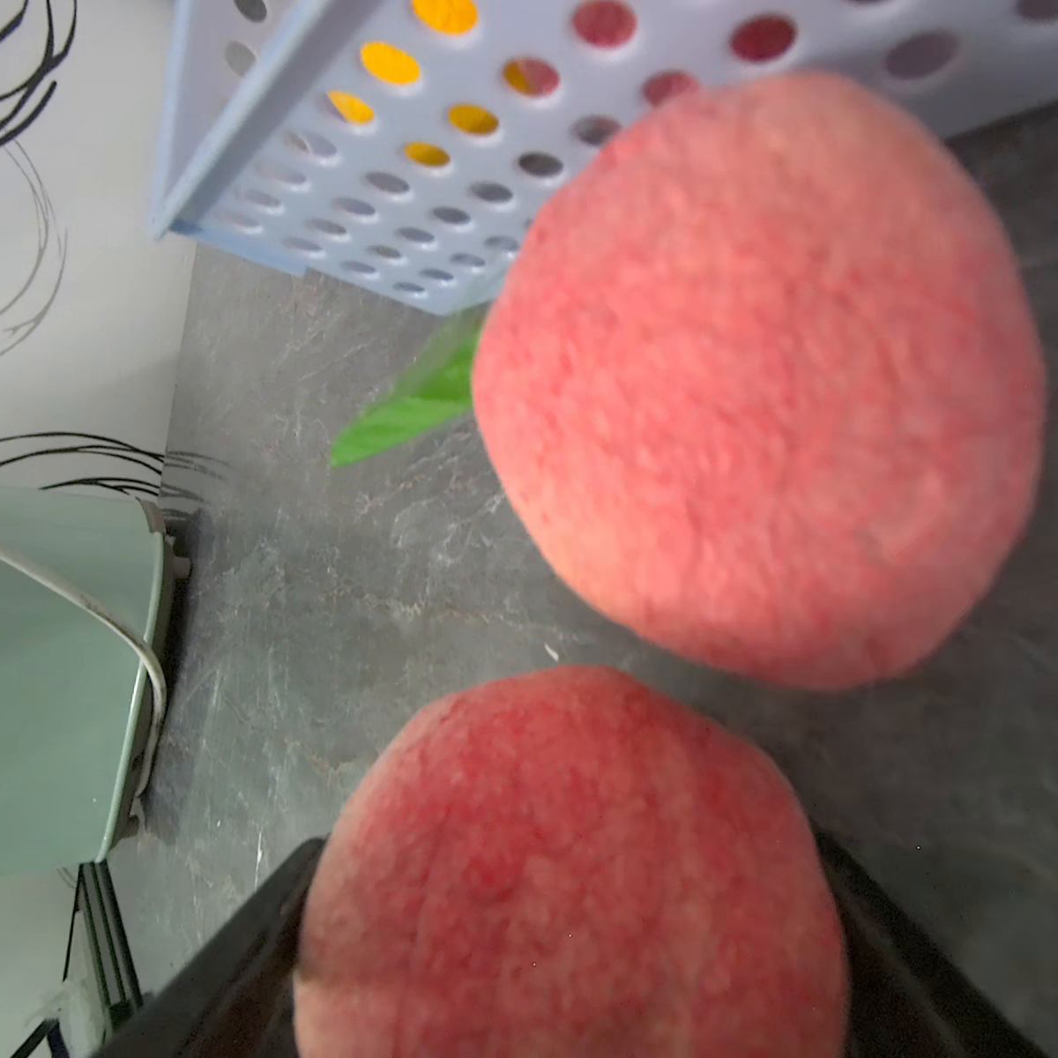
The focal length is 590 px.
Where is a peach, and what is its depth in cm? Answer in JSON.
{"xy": [570, 894], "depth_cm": 6.4}
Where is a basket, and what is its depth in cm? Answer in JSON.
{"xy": [376, 134], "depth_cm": 10.3}
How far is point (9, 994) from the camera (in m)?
0.53
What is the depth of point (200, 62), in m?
0.15
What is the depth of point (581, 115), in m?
0.09
